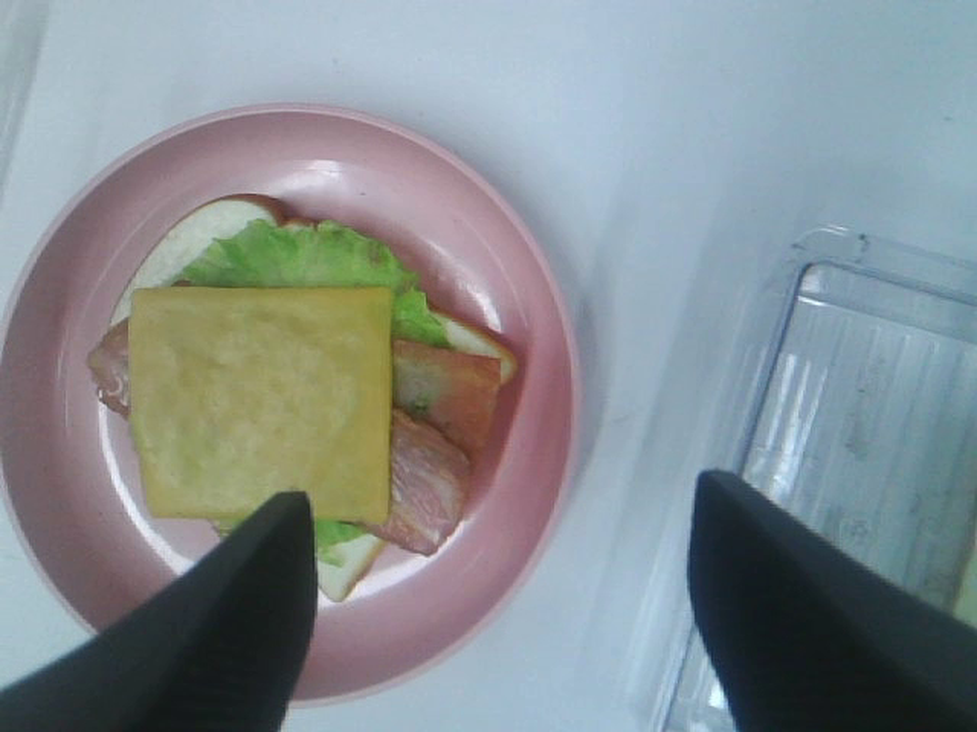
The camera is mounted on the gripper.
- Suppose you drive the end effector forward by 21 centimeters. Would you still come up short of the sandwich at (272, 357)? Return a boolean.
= False
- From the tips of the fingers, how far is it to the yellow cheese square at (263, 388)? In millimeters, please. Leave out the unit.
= 162
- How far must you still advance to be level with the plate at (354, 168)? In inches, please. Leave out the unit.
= 7.3
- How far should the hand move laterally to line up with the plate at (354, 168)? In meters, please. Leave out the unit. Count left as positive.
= 0.046
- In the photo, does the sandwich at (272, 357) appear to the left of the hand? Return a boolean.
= True
